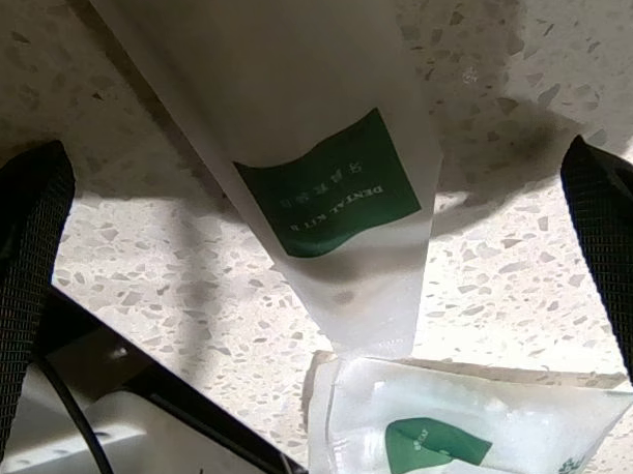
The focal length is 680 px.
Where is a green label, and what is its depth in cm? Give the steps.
Location: (334, 193)
Endpoints: (265, 215), (398, 157)
Size in the image = √((398 − 265)² + (215 − 157)²) = 145 px
Actual size ≈ 2.6 cm
Distance = focal length × actual size ÷ size in the image = 680 × 2.6 ÷ 145 = 12.2 cm
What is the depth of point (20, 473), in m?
0.415
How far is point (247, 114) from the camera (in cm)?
10.8
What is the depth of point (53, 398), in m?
0.337
